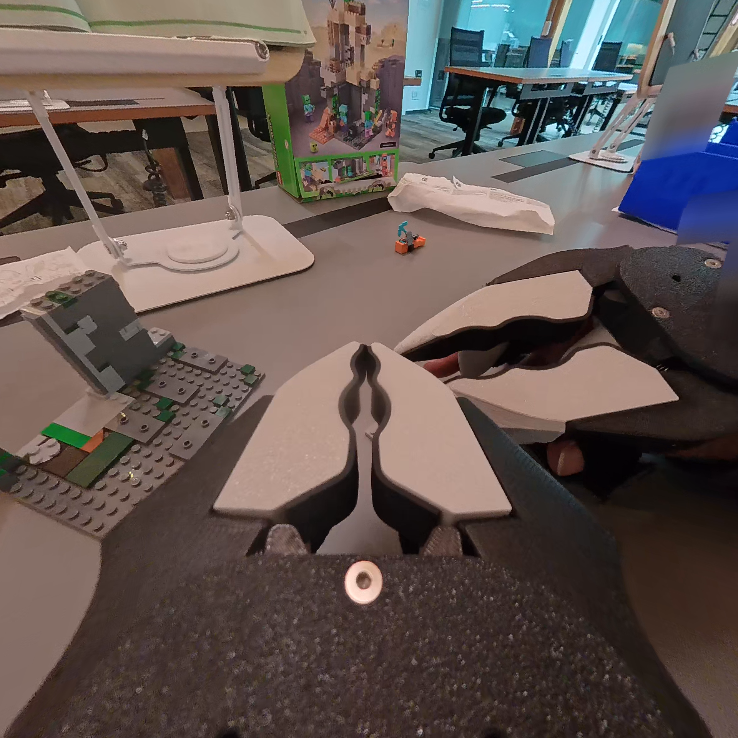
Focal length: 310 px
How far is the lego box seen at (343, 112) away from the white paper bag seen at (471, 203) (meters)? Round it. Roughly 0.23 meters
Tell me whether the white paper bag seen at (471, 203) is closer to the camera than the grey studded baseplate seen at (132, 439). No
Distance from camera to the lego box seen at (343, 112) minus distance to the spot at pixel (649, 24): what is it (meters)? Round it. Roughly -4.41 meters
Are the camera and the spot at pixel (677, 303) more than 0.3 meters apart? No
